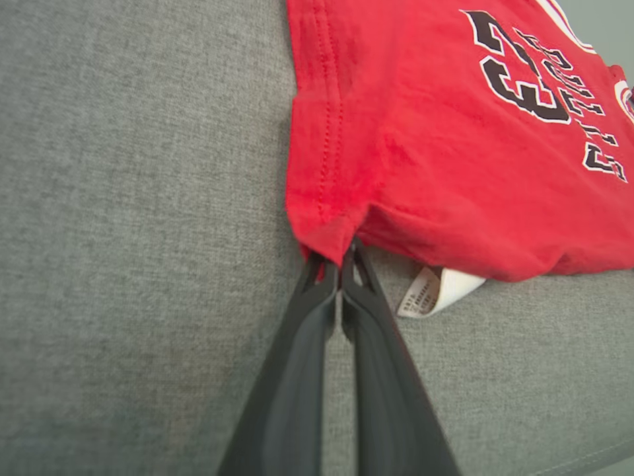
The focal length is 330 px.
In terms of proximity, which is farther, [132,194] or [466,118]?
[466,118]

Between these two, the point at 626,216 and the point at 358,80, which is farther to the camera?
the point at 626,216

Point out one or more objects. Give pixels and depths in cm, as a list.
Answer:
- white label [434, 291]: 11.9 cm

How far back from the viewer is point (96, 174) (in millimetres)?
90

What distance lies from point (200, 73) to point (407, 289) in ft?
0.36

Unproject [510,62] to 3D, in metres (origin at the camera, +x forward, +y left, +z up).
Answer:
(0.207, -0.133, 0.120)

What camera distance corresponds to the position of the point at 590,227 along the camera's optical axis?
0.570ft

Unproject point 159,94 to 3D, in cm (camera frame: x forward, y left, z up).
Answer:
(10.4, 5.1, 4.6)

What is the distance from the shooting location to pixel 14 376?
0.244ft

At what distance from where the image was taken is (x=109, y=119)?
0.10 m

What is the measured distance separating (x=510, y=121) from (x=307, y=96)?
125mm

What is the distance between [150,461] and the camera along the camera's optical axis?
82 mm

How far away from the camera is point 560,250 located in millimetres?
150

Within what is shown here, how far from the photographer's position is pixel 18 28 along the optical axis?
92 mm

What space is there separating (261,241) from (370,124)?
63 mm

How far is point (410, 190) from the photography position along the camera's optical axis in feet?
0.40

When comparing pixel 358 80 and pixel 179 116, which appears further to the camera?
pixel 358 80

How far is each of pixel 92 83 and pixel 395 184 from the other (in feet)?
0.35
